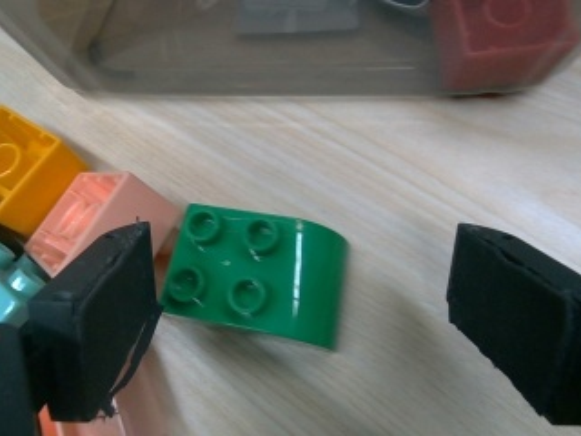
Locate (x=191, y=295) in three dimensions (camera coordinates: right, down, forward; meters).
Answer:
(-0.026, 0.020, 0.102)

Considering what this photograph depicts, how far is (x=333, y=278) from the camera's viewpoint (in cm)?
11.2

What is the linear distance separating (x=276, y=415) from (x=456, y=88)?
118 mm

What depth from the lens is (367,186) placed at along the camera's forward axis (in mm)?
133

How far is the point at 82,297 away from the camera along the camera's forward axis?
5.9 centimetres

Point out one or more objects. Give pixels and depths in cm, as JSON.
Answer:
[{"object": "green four-stud brick", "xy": [255, 273], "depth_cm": 10.5}, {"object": "pink brick", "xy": [100, 213], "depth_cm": 9.5}, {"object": "orange brick", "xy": [8, 168], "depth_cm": 12.6}]

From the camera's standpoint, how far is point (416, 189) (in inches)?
5.16

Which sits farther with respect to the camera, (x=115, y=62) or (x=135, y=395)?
(x=115, y=62)

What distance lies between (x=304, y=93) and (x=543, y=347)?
11.2 centimetres

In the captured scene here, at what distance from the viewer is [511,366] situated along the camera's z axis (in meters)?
0.076

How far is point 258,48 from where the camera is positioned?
0.513ft

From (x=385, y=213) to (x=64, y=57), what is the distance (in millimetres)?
136

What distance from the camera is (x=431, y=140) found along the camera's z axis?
13.8cm

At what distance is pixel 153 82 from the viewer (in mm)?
153

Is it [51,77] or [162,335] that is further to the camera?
[51,77]

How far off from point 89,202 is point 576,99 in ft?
0.527

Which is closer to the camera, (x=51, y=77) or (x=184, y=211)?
(x=184, y=211)

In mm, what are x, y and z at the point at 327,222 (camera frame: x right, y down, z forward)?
(12, 1, 129)
